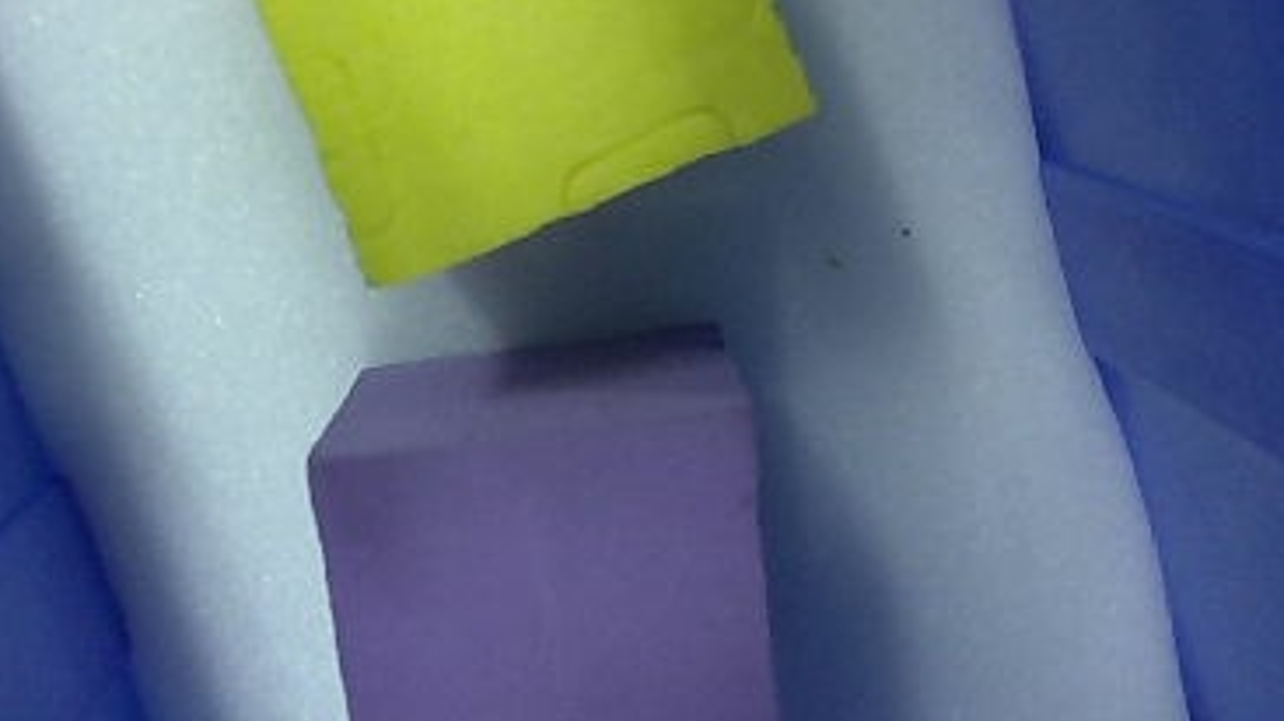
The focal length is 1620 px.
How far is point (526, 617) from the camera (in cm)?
21.3
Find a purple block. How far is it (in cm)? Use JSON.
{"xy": [540, 530], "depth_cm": 21.1}
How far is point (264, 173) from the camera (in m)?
0.263
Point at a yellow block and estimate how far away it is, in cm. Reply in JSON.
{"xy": [516, 5], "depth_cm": 19.7}
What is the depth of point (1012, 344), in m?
0.267
